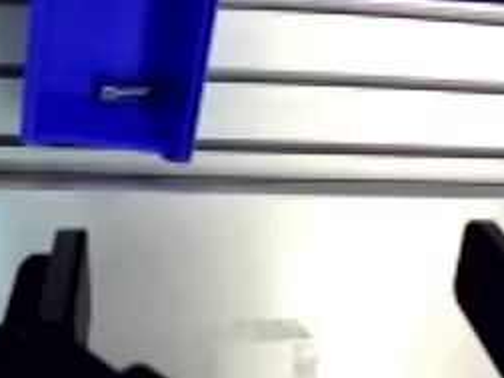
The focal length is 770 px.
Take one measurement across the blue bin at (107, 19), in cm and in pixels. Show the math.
Real size ≈ 10.2 cm
Edges: (28, 10), (213, 32)
Apparent size = √((213 - 28)² + (32 - 10)²) = 186 px
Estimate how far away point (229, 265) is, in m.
0.550
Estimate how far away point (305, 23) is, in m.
0.488
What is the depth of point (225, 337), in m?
0.575
